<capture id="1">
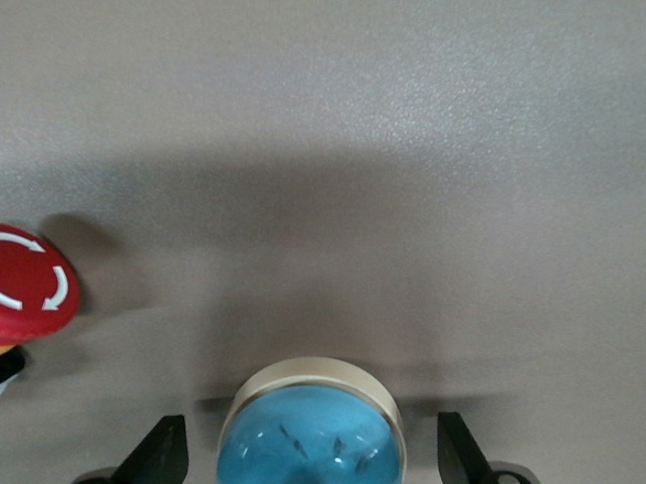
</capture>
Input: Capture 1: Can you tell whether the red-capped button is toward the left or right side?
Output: Left
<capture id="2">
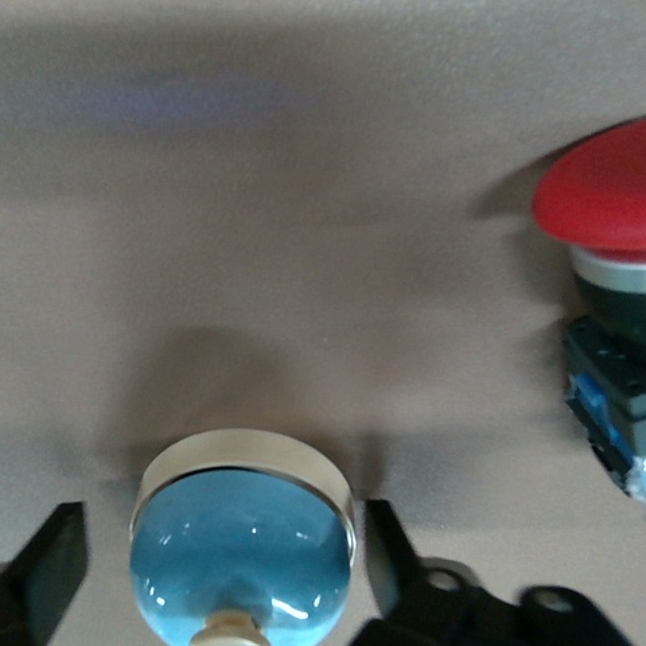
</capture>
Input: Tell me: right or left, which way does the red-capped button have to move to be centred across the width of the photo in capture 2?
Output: Left
